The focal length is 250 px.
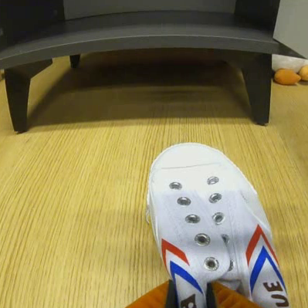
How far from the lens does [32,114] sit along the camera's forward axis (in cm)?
34.1

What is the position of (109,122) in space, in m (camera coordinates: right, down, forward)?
(-0.054, -0.045, 0.306)

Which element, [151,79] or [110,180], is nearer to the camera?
[110,180]

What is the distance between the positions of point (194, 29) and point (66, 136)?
20.0cm

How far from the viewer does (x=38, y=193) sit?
22.6 centimetres

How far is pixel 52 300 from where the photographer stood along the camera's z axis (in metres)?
0.145

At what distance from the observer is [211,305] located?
9.9cm

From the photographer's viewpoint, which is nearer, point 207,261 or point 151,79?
point 207,261

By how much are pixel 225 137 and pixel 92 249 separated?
0.191 meters

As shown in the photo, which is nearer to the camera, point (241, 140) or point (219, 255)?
point (219, 255)

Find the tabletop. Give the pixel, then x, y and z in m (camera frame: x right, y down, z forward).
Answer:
(0,235), at (-0.144, 0.078, 0.188)

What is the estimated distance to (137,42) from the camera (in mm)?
216

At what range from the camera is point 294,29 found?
173 millimetres

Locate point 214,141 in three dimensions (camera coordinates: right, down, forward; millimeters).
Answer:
(65, -17, 269)

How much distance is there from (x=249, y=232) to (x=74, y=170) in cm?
18.0

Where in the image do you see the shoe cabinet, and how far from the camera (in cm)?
[123, 34], 22.6 cm

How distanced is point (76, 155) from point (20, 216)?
0.095 m

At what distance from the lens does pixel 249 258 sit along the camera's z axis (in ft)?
0.407

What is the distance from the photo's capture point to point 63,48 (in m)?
0.218
